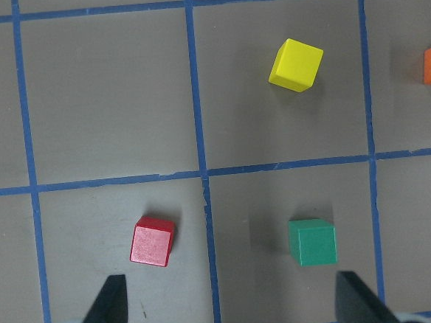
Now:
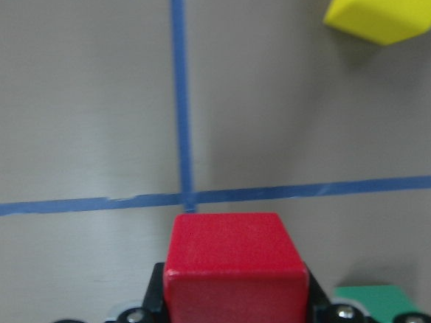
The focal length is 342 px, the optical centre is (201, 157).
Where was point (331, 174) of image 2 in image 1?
[279, 157]
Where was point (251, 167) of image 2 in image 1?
[237, 155]
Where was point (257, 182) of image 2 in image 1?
[240, 163]
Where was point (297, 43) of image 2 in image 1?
[257, 91]
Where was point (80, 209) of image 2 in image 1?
[144, 181]
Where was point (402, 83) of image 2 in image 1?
[310, 110]
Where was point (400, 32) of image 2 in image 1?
[302, 85]
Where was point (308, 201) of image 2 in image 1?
[268, 173]
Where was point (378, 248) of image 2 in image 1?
[307, 197]
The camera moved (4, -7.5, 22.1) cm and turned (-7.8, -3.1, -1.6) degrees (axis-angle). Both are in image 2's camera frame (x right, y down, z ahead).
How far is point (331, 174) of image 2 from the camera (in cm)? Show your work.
Match in image 1: (279, 157)
Lens distortion: small
Without the rotation = (279, 157) rotated by (7.8, 3.1, 1.6) degrees = (300, 112)
Disparity in y = 112 - 174 = -62 px
Pixels from centre = 112 - 157 = -45 px
Depth = (focal length * move down - pixels from centre * move ahead) / disparity = (342 * (-7.5) - (-45) * 22.1) / (-62) = (-2565 - (-994.5)) / (-62) = -1570.5 / (-62) = 25.3 cm
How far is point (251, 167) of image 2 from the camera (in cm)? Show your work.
Match in image 1: (237, 155)
Lens distortion: small
Without the rotation = (237, 155) rotated by (7.8, 3.1, 1.6) degrees = (257, 109)
Disparity in y = 109 - 167 = -58 px
Pixels from centre = 109 - 157 = -48 px
Depth = (focal length * move down - pixels from centre * move ahead) / disparity = (342 * (-7.5) - (-48) * 22.1) / (-58) = (-2565 - (-1060.8)) / (-58) = -1504.2 / (-58) = 25.9 cm
